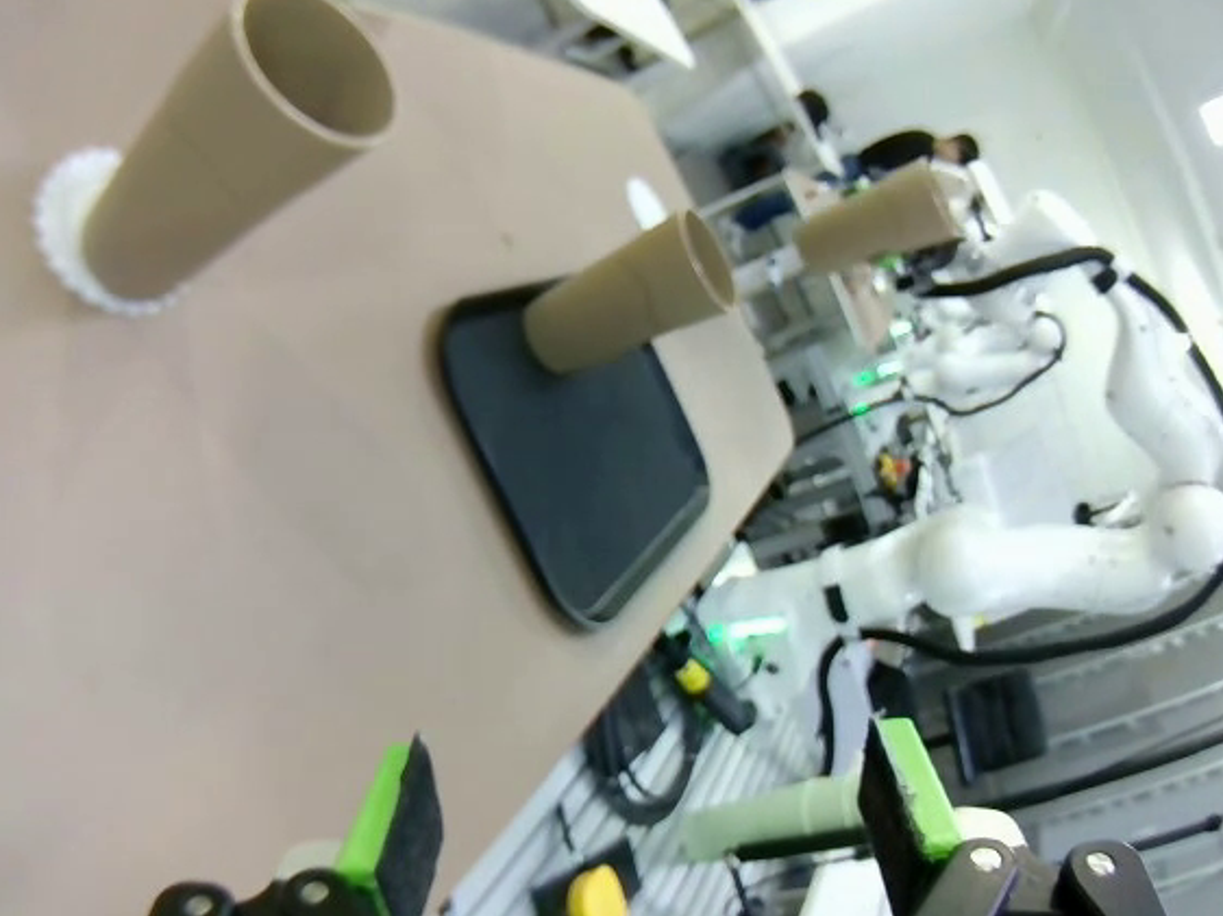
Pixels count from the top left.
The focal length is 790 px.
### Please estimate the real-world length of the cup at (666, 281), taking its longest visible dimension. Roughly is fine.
17 cm.

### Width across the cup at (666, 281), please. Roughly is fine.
7 cm.

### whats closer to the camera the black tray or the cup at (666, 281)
The cup.

